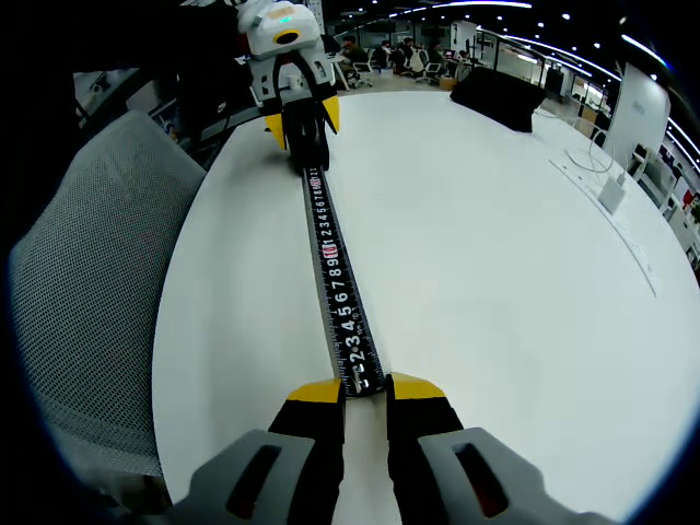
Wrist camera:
**Work out which of the point at (x=163, y=235) and the blade near (x=337, y=290) is closer to the camera.
A: the point at (x=163, y=235)
B: the blade near (x=337, y=290)**
B: the blade near (x=337, y=290)

**Looking at this photo, what's the depth of the point at (x=243, y=405)?
A: 42.6 inches
B: 9.8 inches
C: 4.7 inches
D: 20.4 inches**
C: 4.7 inches

**Give me the range from the camera to the point at (x=526, y=252).
A: 13.6 inches
B: 6.7 inches**
B: 6.7 inches

